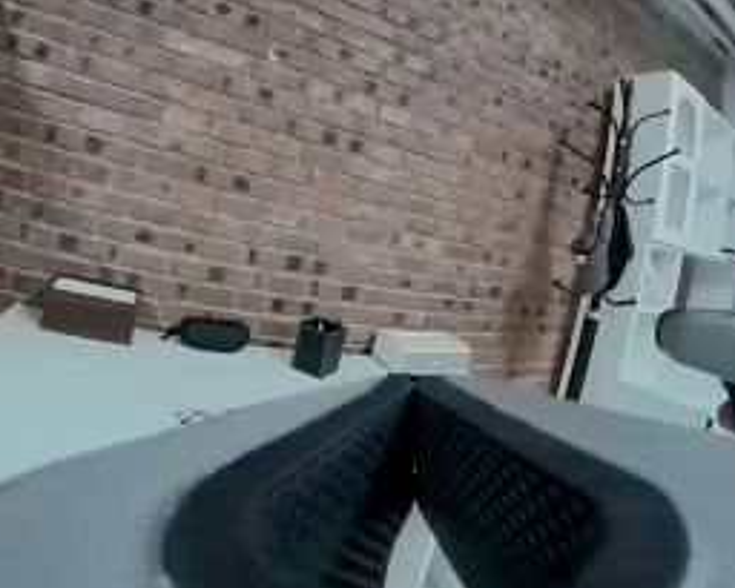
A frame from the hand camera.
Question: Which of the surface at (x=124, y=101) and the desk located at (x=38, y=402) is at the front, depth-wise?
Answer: the desk located at (x=38, y=402)

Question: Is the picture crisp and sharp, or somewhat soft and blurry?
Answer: Somewhat soft and blurry

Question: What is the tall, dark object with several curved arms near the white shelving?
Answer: It is a coat rack.

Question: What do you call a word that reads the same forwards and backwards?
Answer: A palindrome

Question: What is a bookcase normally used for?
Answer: It is used for storing and displaying books and other items.

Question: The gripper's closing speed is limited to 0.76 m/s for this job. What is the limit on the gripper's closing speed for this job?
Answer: 0.76 m/s

